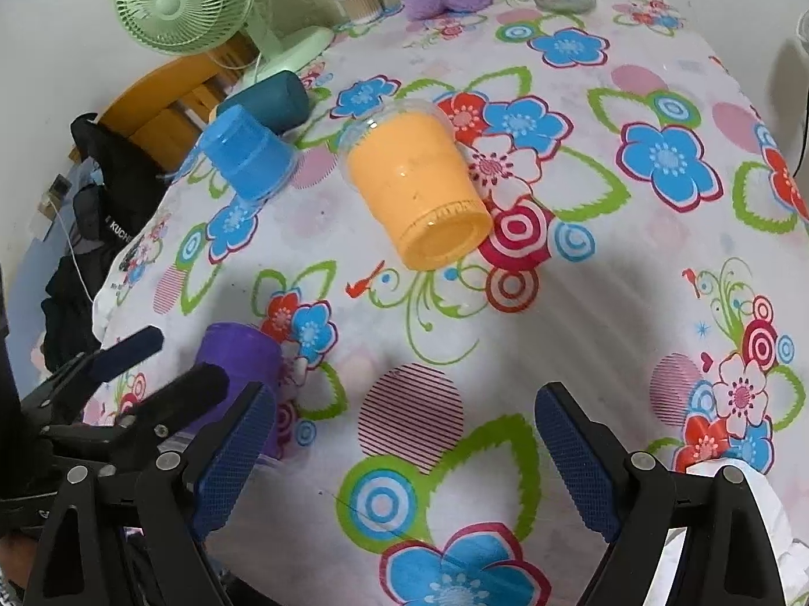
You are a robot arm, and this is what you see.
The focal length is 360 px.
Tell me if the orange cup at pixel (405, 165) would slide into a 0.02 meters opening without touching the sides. No
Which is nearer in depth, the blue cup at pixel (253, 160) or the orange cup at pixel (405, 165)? orange cup
